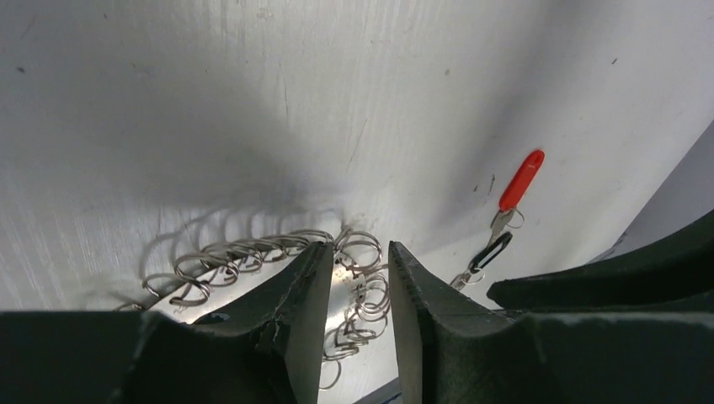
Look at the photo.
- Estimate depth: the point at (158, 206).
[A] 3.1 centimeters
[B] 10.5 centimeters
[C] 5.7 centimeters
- B
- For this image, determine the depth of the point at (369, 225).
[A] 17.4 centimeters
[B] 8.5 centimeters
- A
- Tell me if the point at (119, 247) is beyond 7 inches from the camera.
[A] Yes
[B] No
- B
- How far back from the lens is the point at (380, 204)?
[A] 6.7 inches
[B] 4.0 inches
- A
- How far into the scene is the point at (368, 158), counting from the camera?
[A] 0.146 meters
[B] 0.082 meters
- A
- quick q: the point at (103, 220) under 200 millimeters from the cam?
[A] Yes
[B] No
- A
